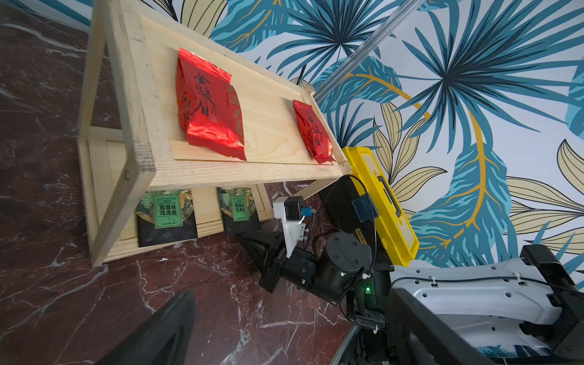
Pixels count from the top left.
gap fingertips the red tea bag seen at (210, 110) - 15 centimeters
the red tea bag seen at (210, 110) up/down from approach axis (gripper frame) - 6 centimeters up
